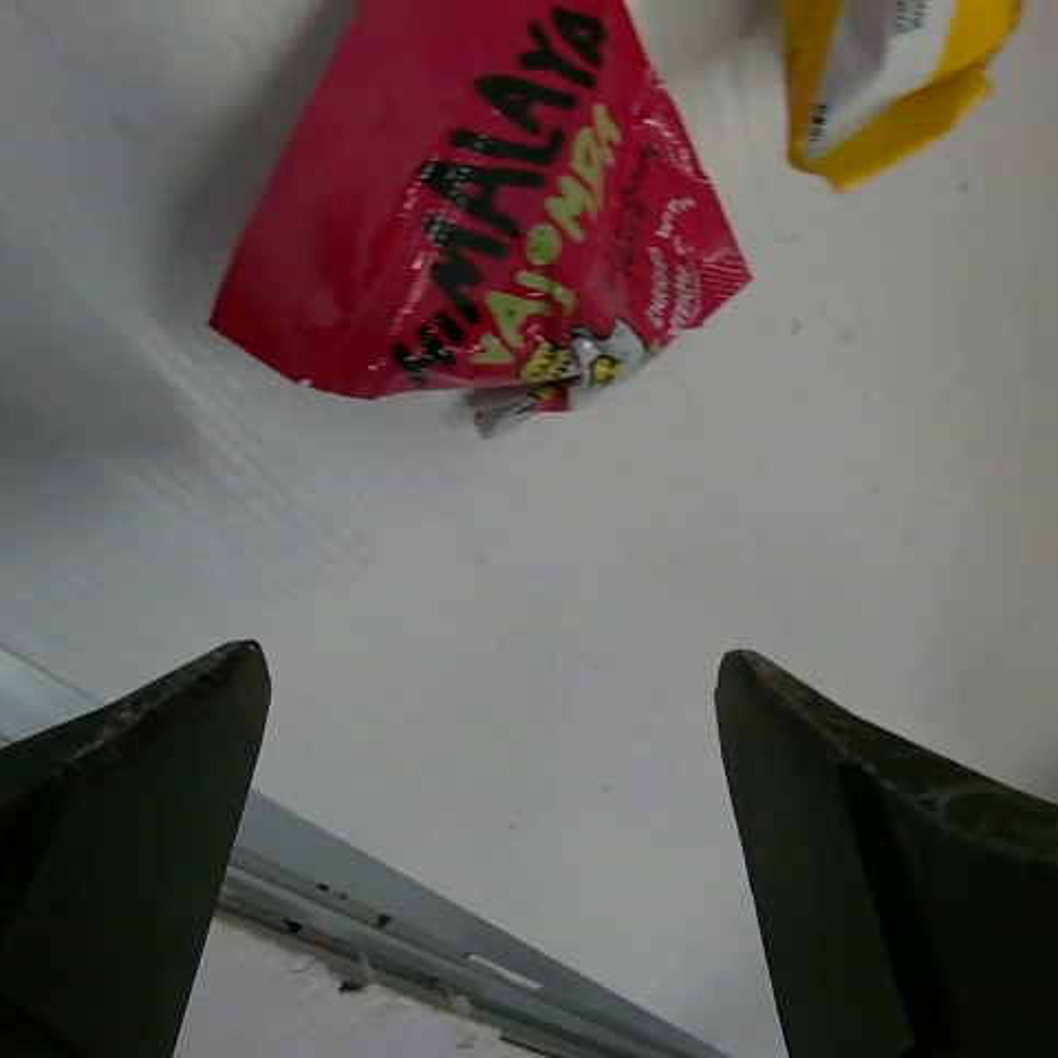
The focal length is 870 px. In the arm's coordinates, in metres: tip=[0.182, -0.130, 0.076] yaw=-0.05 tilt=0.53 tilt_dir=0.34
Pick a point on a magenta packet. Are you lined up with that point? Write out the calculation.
Magenta packet: at (486, 199)
Going straight down, the gripper lands at: (357, 460)
Offset right in the image ~ 0.019 m
Offset up in the image ~ 0.061 m
Image right, in the arm's axes = (cos(yaw), sin(yaw)) = (cos(-0.05), sin(-0.05)) = (0.999, -0.050)
Image up, in the arm's axes = (-sin(yaw), cos(yaw)) = (0.050, 0.999)
Move = offset right * image right + offset up * image up = 0.019 * (0.999, -0.050) + 0.061 * (0.050, 0.999) = (0.022, 0.060) m
New position = tip + move = (0.182, -0.130) + (0.022, 0.060) = (0.204, -0.070) m
Length of the move = sqrt(0.022**2 + 0.060**2) = 0.064 m
Lined up (within 0.02 m)? 0.064 >= 0.02, so no
